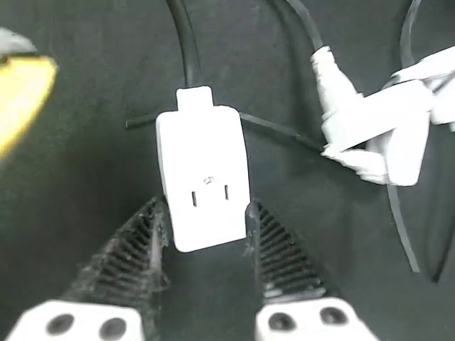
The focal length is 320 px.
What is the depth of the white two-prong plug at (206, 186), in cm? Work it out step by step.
Actual size ≈ 6.3 cm
Edges: (192, 88), (215, 245)
Size in pixels = sqrt((215 - 192)^2 + (245 - 88)^2) = 159 px
Depth = focal length * actual size / size in pixels = 320 * 6.3 / 159 = 12.7 cm
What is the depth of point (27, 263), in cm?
18.9
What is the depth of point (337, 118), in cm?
19.4
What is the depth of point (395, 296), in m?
0.26
